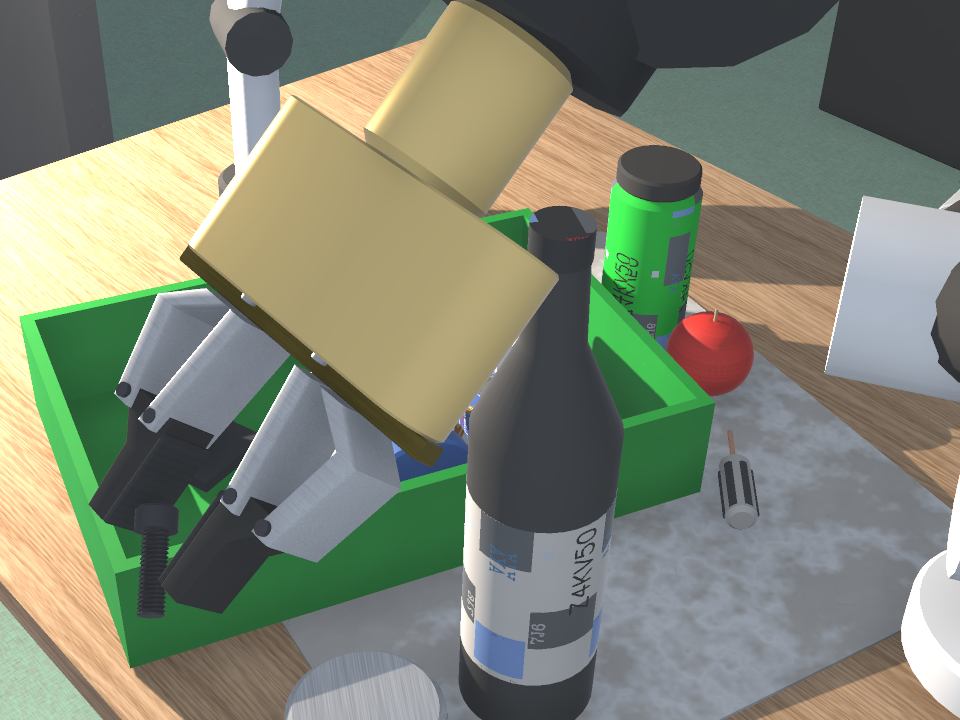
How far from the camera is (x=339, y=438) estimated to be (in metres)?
0.368

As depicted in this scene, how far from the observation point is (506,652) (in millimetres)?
739

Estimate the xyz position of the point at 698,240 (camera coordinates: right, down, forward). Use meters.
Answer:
(0.185, -0.101, 1.201)

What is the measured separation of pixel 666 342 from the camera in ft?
3.423

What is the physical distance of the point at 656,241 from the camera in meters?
0.986

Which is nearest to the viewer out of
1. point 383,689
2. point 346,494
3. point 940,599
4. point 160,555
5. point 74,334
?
point 346,494

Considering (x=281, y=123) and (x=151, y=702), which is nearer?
(x=281, y=123)

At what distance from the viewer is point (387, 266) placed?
0.375 meters

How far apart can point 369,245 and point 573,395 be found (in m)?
0.290

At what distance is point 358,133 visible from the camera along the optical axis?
4.376 ft

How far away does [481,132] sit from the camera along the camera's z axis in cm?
37.7

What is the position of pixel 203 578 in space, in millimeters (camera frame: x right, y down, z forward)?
(-74, 59, 382)

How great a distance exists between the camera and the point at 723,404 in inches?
40.01

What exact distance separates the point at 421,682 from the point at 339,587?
0.105 metres

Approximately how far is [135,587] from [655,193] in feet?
1.426

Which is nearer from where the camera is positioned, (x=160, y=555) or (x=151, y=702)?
(x=160, y=555)

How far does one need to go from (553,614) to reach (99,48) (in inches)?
62.60
